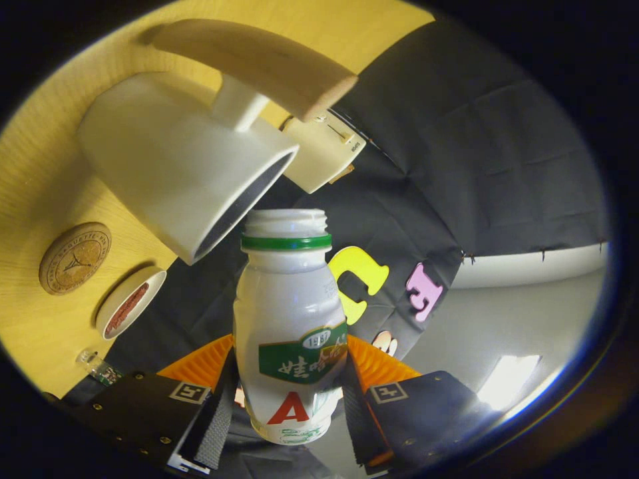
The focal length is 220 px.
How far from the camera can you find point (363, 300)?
1033mm

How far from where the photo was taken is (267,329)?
0.08 m

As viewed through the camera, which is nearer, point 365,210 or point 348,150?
point 348,150

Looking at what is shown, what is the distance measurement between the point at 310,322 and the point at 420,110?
106.7 centimetres

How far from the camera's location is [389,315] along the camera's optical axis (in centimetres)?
110.3

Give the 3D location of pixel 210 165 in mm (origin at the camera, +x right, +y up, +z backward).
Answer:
(-27, 22, -48)

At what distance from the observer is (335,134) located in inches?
17.13

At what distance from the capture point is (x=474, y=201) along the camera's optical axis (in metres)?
1.06

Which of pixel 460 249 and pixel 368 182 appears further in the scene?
pixel 460 249

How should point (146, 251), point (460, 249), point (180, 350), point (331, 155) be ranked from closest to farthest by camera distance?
point (146, 251)
point (331, 155)
point (180, 350)
point (460, 249)

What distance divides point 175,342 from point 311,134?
0.89 m

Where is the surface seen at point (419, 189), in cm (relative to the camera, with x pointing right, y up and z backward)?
(64.3, 36.6, -125.5)

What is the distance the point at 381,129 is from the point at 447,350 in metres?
1.84

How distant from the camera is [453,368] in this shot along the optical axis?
1.15m

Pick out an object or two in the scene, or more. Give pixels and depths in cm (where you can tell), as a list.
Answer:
- tiny glass vial [96, 366]
- small cream timer [324, 150]: 44.1 cm
- white cup [174, 159]: 4.4 cm
- small dish [130, 303]: 23.4 cm
- wooden table [21, 199]
- round cork coaster [75, 258]

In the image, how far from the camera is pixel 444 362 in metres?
1.24

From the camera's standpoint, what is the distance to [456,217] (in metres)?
1.27

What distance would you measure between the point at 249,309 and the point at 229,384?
0.168 feet
